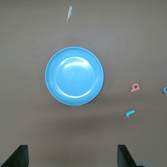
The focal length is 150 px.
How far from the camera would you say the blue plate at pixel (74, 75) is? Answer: 53.0 centimeters
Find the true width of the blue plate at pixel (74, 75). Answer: 19.9 centimeters
